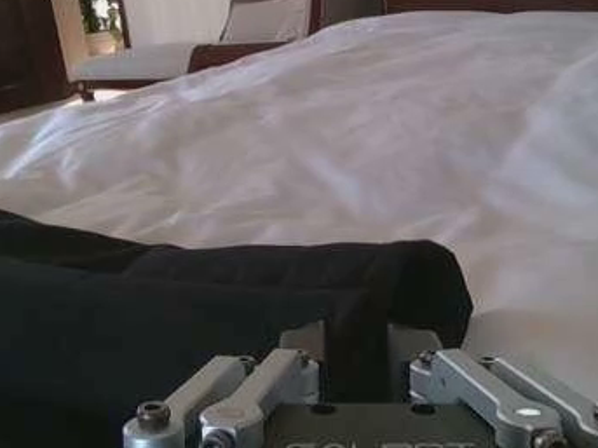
point (429, 150) distance from point (53, 96) (m)	5.11
point (234, 9) vs point (23, 37) farther	point (23, 37)
point (53, 96) distance to camera (m)	5.18
point (429, 150) camera depth (m)	0.55
